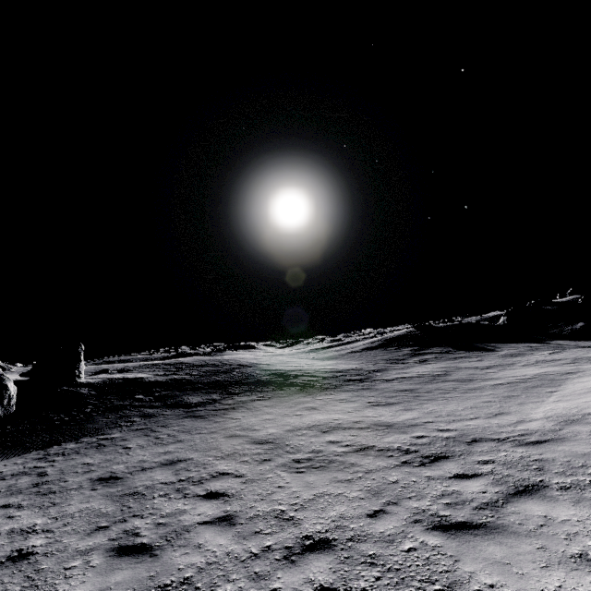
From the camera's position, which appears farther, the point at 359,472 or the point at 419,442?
the point at 419,442

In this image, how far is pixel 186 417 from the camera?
48.0 feet

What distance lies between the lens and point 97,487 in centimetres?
834

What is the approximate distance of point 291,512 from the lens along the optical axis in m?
6.02

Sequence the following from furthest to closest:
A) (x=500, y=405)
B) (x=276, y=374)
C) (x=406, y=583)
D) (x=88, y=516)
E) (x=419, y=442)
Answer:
(x=276, y=374) → (x=500, y=405) → (x=419, y=442) → (x=88, y=516) → (x=406, y=583)

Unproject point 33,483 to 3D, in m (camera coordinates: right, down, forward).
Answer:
(-8.13, 5.83, 9.17)

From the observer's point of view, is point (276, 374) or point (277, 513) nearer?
point (277, 513)

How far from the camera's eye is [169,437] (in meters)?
12.1

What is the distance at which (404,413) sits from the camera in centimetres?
1172

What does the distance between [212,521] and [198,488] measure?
5.76 feet

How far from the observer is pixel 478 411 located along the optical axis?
10.6 meters

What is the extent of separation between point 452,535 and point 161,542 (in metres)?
5.20

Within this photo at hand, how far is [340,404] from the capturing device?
1397 centimetres

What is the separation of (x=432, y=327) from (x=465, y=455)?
3425 cm

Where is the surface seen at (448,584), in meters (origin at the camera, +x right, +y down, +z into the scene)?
(1.95, 3.69, 3.77)

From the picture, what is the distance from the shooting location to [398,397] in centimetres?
1411

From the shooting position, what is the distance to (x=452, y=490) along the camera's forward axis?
5.97m

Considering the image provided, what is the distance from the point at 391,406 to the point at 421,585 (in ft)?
30.6

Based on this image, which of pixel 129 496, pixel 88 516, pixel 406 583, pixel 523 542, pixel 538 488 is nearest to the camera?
pixel 406 583

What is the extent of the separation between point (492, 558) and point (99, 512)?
8.09 metres

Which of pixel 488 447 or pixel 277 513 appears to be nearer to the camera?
pixel 277 513

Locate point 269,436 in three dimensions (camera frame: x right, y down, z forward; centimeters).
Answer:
(-97, 518, 1087)

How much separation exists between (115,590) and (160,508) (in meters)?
2.35
